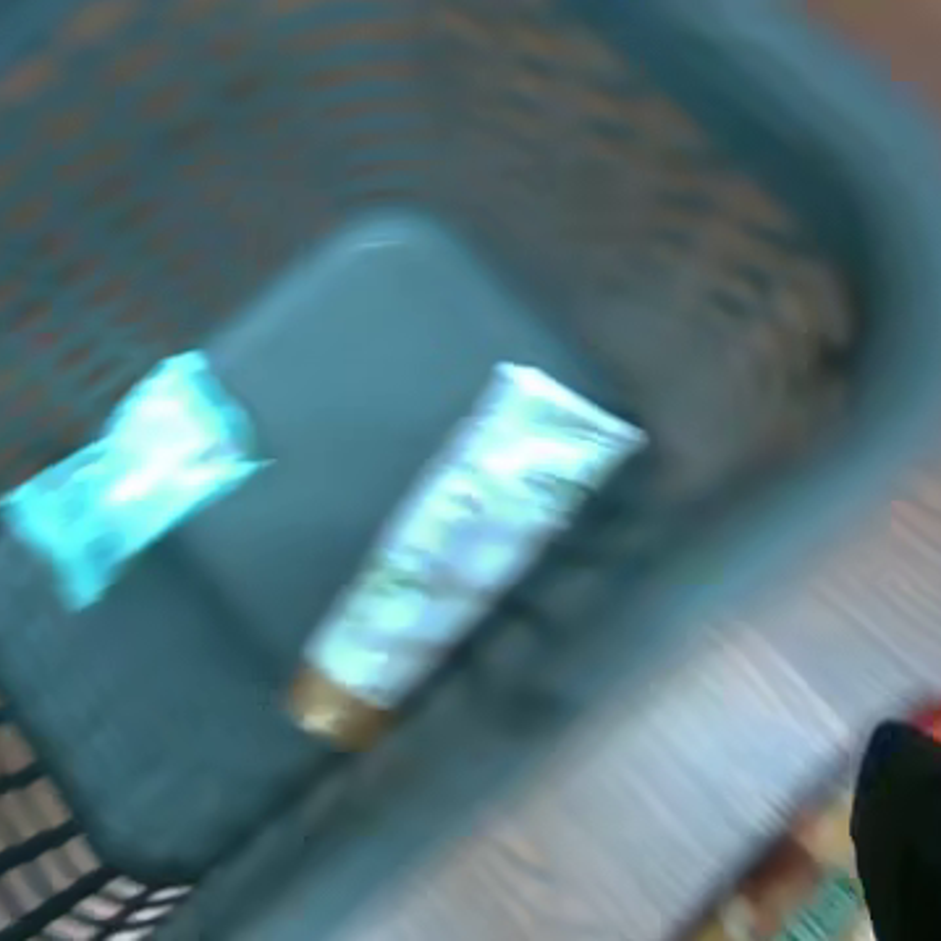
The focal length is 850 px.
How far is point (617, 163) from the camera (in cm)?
29.5
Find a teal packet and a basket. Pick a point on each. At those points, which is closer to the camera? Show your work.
Teal packet: at (132, 475), depth ~ 46.0 cm
Basket: at (808, 234), depth ~ 23.4 cm
Comparison: 23.4 < 46.0
Closer to the camera: basket
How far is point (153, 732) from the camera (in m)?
0.45
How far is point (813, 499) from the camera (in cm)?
18.6
